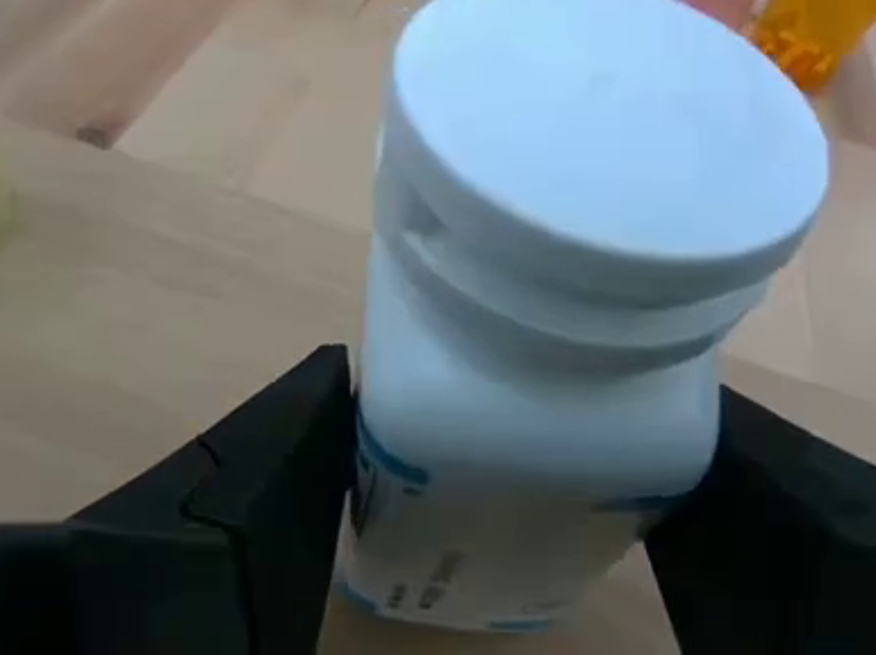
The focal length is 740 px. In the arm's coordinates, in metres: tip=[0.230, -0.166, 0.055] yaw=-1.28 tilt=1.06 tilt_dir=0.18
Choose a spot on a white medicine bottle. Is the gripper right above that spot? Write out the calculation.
White medicine bottle: pixel (574, 317)
Going straight down, the gripper lands at: (478, 381)
Offset right in the image ~ -0.005 m (measured parallel to the ground, though from here the point appears right of the landing spot)
Offset up in the image ~ -0.019 m (measured parallel to the ground, though from here the point appears above the landing spot)
Image right, in the arm's axes = (cos(yaw), sin(yaw)) = (cos(-1.28), sin(-1.28)) = (0.287, -0.958)
Image up, in the arm's axes = (-sin(yaw), cos(yaw)) = (0.958, 0.287)
Move = offset right * image right + offset up * image up = -0.005 * (0.287, -0.958) + (-0.019) * (0.958, 0.287) = (-0.020, -0.001) m
Goal = tip + move = (0.230, -0.166) + (-0.020, -0.001) = (0.210, -0.167) m
Length of the move = sqrt((-0.020)**2 + (-0.001)**2) = 0.02002 m
Lined up (within 0.02 m)? 0.02002 >= 0.02, so no
